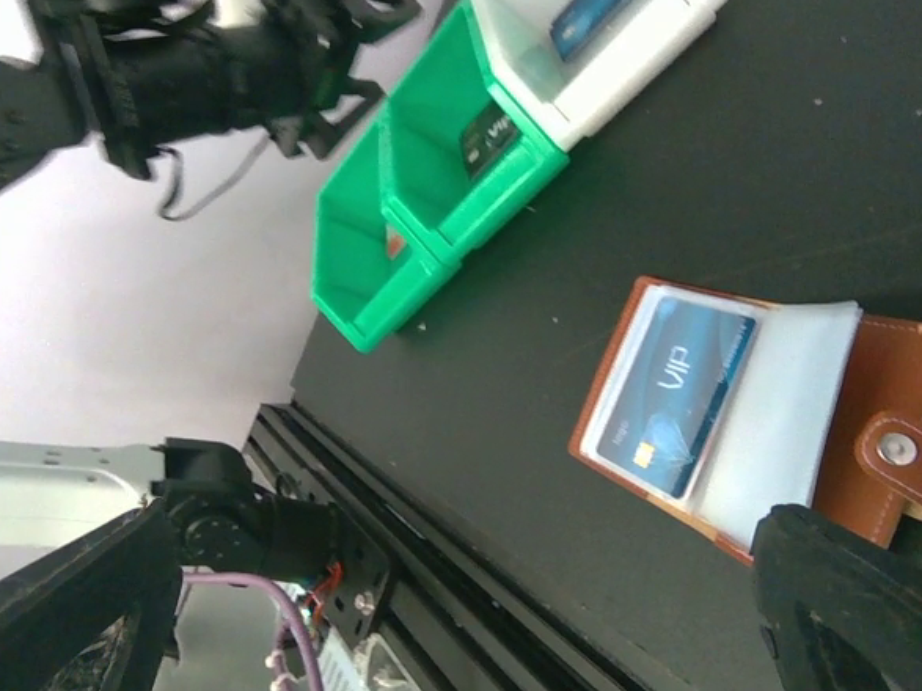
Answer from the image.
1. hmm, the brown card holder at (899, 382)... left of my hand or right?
Right, judging by the image.
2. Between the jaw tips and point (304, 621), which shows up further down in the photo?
In the photo, point (304, 621) appears further down.
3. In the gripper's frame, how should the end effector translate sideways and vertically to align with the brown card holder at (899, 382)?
It's 5.9 in right and 1.4 in down.
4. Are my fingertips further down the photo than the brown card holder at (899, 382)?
Yes.
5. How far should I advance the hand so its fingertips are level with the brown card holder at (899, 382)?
Around 4.3 in forward.
